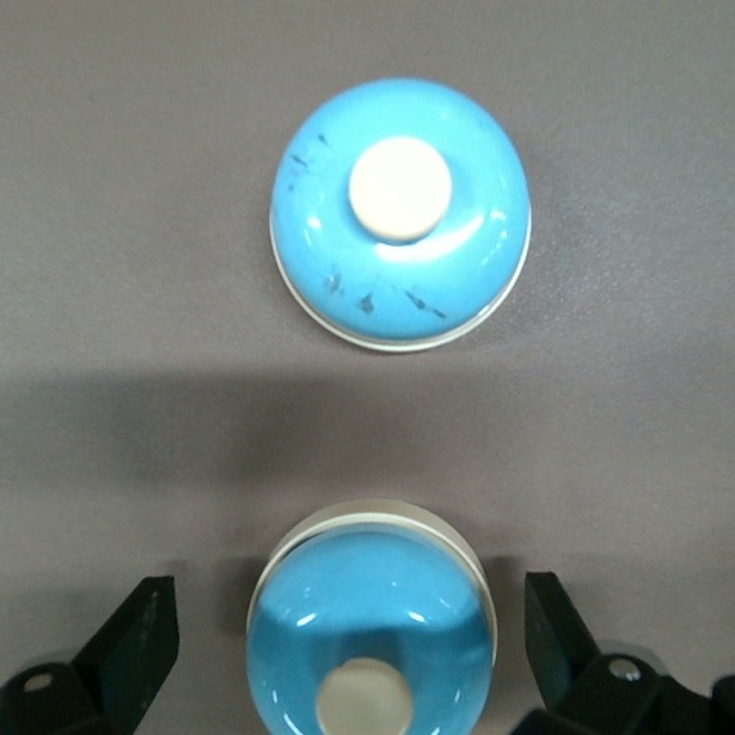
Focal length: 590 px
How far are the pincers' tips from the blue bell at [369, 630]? I'd put it at 4.4 centimetres.
